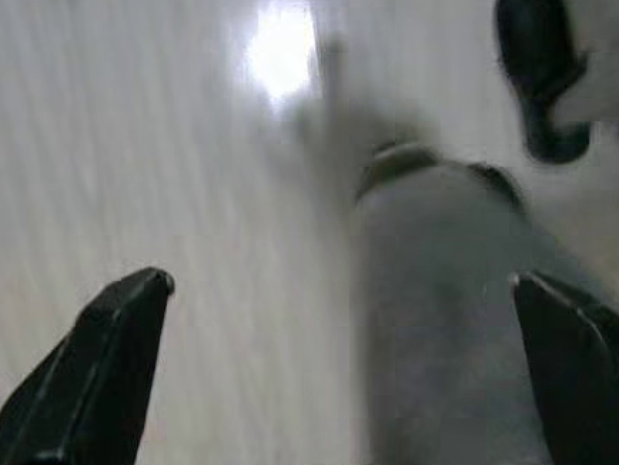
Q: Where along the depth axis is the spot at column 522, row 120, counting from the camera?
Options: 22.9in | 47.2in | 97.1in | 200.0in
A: 22.9in
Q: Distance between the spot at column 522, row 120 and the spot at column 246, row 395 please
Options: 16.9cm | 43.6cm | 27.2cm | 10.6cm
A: 43.6cm
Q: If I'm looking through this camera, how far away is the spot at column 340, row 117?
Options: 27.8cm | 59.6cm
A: 59.6cm
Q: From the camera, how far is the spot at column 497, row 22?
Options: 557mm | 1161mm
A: 557mm
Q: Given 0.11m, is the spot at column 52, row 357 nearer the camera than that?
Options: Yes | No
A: Yes
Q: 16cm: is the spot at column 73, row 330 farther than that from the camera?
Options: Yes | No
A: No
